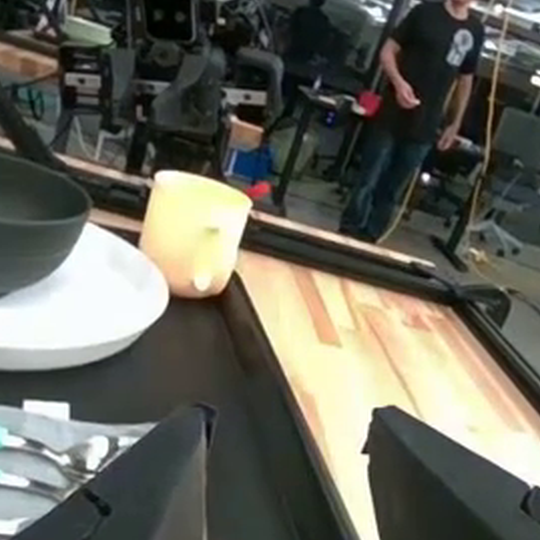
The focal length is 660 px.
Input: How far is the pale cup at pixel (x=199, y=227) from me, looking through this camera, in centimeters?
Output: Close to 52.7 centimeters.
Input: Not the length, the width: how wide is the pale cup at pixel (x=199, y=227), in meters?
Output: Looks like 0.083 meters.
